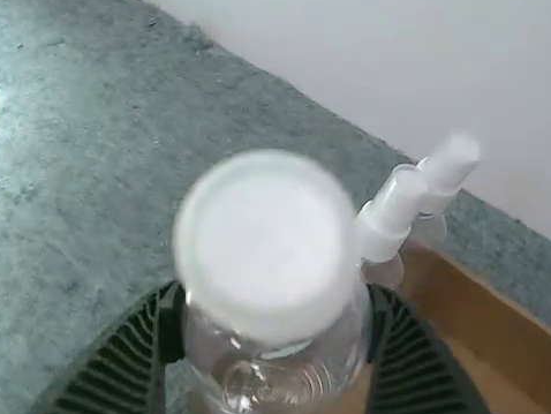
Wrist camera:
1. the surface at 533,87 or the surface at 5,261 nearer to camera
Options: the surface at 5,261 | the surface at 533,87
the surface at 5,261
2. Does the surface at 47,369 or the surface at 529,295 sit farther from the camera?
Options: the surface at 529,295 | the surface at 47,369
the surface at 529,295
3. Which is nearest the camera out of the surface at 482,62 and the surface at 9,276?
Options: the surface at 9,276 | the surface at 482,62
the surface at 9,276
4. Camera-to-surface at 447,261 range?
Options: 12.4 inches | 6.2 inches
12.4 inches
5. I'd like to know the distance between the surface at 447,261 and the surface at 9,276.
Options: 10.0 inches | 14.3 inches
10.0 inches
6. How far is the surface at 482,62 from the surface at 47,369?
Options: 48.6 inches | 26.1 inches | 14.1 inches | 90.2 inches
14.1 inches
